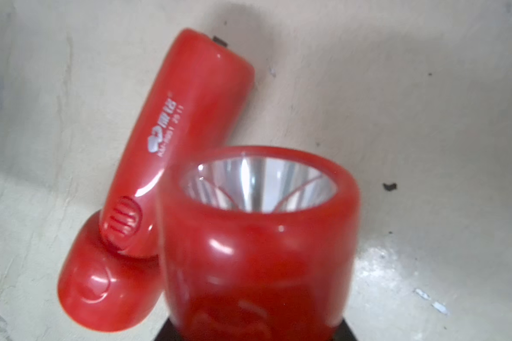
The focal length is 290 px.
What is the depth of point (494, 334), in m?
0.13
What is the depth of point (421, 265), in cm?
13.1
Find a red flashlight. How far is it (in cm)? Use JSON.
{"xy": [111, 279], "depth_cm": 11.8}
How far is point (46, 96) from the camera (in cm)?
16.5
